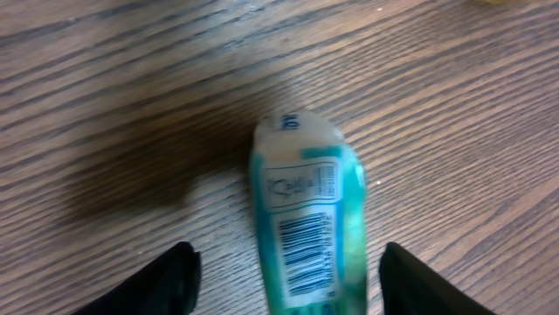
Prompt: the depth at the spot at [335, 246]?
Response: 7.6 centimetres

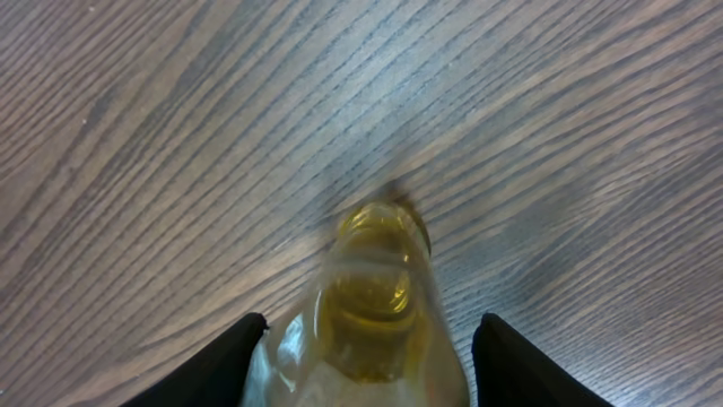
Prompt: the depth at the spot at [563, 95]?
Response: 16.7 centimetres

